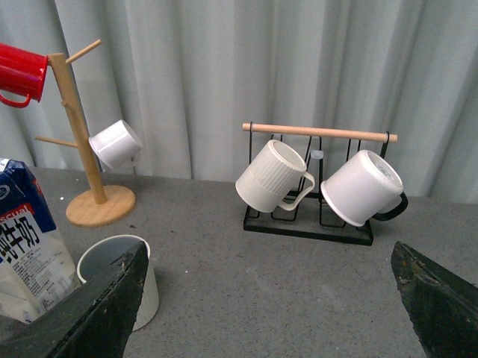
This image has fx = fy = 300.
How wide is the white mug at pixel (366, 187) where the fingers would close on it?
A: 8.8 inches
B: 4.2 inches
B

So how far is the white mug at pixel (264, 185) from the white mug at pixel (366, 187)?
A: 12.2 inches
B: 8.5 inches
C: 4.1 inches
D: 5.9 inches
D

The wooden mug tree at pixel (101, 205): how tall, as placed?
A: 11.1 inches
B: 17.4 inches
A

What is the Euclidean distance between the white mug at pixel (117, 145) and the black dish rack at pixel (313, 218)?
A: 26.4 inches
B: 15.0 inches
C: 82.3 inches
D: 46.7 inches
B

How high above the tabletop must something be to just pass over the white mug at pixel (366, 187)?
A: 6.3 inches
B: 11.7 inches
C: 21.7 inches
A

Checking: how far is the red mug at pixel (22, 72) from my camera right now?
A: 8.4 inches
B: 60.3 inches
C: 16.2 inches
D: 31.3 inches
C

